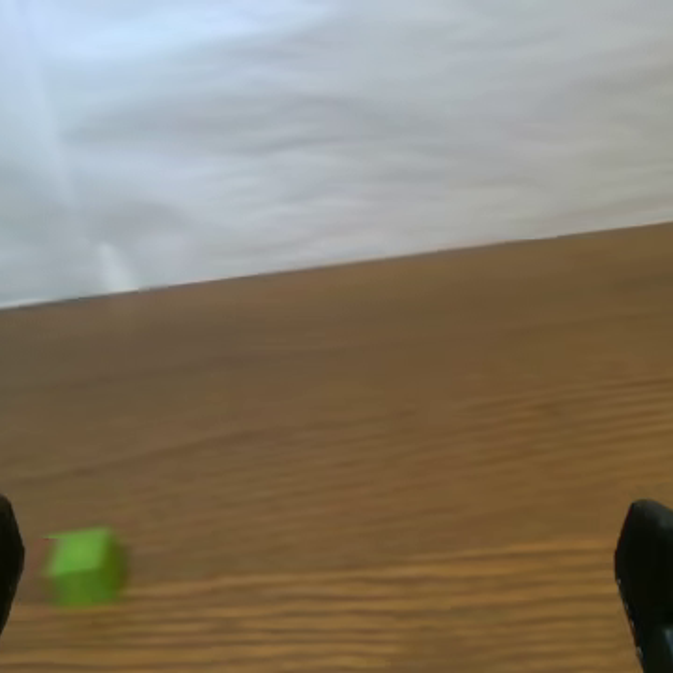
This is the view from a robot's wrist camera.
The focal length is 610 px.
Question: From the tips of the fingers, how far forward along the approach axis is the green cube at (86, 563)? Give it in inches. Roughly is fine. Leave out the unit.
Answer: 6

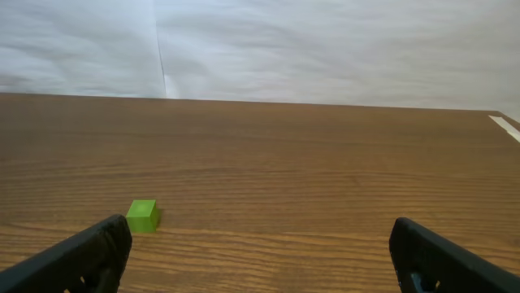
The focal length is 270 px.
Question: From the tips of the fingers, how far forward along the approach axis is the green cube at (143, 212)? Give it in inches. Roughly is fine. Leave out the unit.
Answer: 6

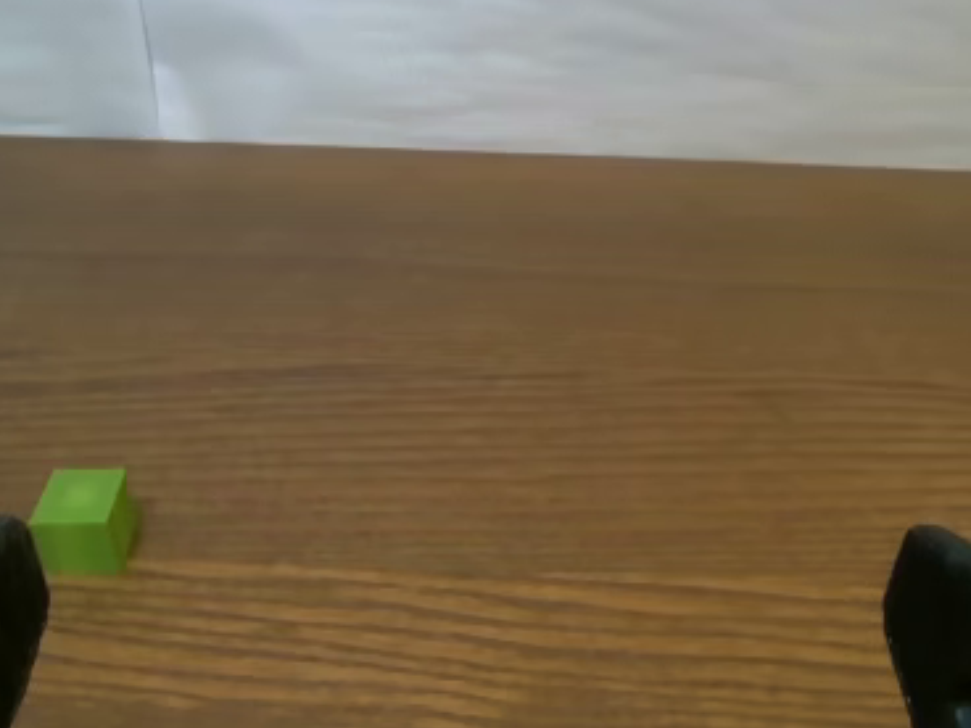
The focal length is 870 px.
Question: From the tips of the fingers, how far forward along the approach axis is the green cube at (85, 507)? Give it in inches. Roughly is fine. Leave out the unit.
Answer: 6

